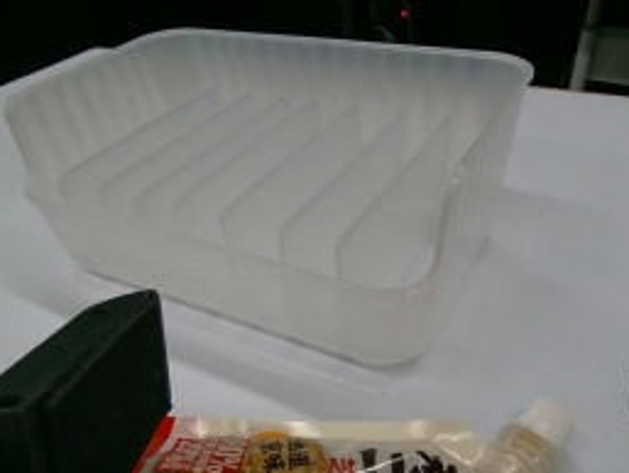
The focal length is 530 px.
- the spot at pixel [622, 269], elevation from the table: 0.0 centimeters
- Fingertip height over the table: 9.9 centimeters
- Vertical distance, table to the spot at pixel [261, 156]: 6.0 centimeters
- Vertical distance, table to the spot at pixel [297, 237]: 5.9 centimeters
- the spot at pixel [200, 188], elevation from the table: 6.2 centimeters
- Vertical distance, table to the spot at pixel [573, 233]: 0.0 centimeters
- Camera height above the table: 17.8 centimeters
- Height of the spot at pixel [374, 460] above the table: 2.0 centimeters
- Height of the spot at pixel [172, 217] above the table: 5.6 centimeters
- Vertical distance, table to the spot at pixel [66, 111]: 7.6 centimeters
